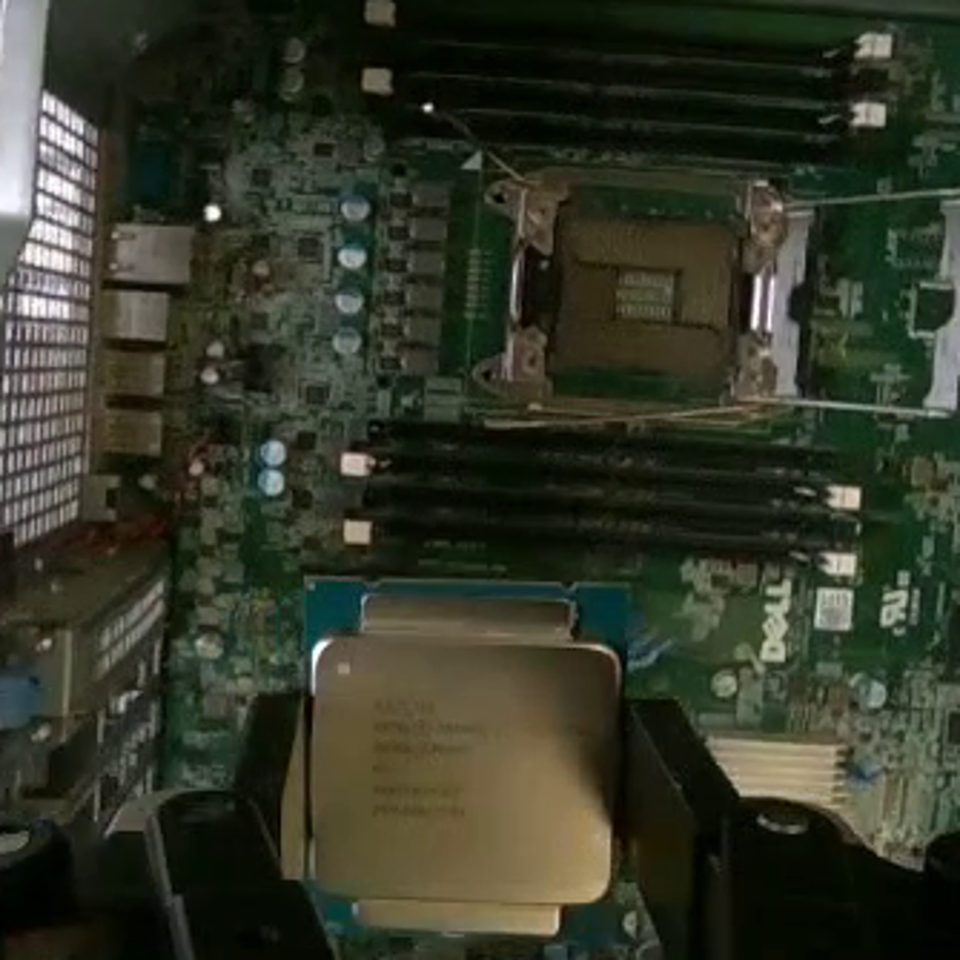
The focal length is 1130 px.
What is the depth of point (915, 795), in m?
0.360
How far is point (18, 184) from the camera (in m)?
0.223
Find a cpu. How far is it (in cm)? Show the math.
Location: (465, 786)
Edges: (446, 932), (458, 597)
Size in the image = √((458 − 446)² + (932 − 597)²) = 335 px
Actual size ≈ 4.1 cm
Distance from the camera = focal length × actual size ÷ size in the image = 1130 × 4.1 ÷ 335 = 13.8 cm
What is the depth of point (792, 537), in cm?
35.5
